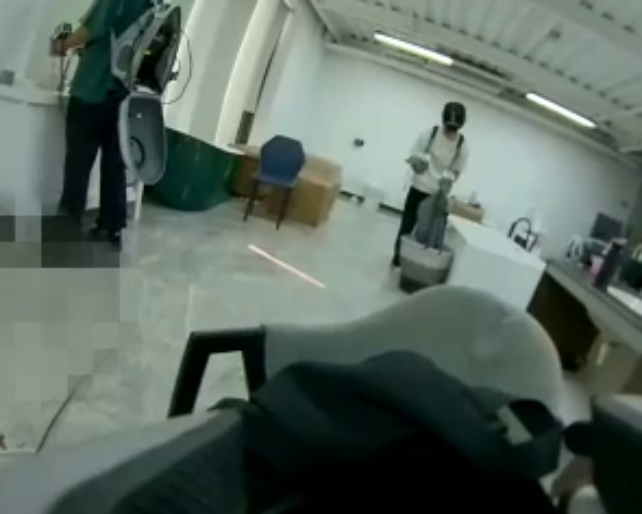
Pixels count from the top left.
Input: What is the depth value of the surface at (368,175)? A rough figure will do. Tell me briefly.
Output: The surface at (368,175) is at a depth of 486 cm.
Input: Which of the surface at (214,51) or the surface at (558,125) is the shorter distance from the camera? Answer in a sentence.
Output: Between the surface at (214,51) and the surface at (558,125), the one that comes first in depth is the surface at (214,51).
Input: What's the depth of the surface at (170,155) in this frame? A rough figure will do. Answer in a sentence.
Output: The range from the camera to the surface at (170,155) is 252 cm.
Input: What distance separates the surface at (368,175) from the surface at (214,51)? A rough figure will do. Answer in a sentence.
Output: Measured point to point, the surface at (368,175) and the surface at (214,51) are 269 cm apart.
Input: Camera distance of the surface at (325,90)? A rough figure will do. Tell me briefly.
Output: The depth of the surface at (325,90) is 484 cm.
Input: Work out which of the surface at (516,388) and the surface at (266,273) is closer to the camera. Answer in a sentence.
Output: Between the surface at (516,388) and the surface at (266,273), the lens is nearest to the surface at (516,388).
